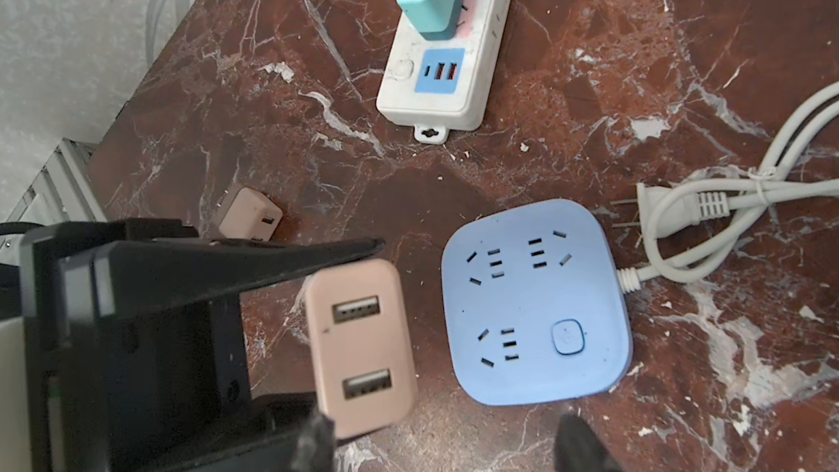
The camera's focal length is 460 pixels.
Query: After a left-right flip of the image, is the blue socket cube seen at (x=537, y=305) to the right or left of the pink charger?
Result: left
Query: Which side of the blue socket cube seen at (x=537, y=305) would I tap, right or left as seen in the image, to move it closer to the pink charger?
Result: right
Query: Would the pink charger need a longer hook than the blue socket cube seen at (x=537, y=305) to pull it in to the camera?
Result: no
Query: If your backpack had only a little room left, which would be harder to squeeze in: the blue socket cube seen at (x=537, y=305) or the pink charger?
Result: the blue socket cube
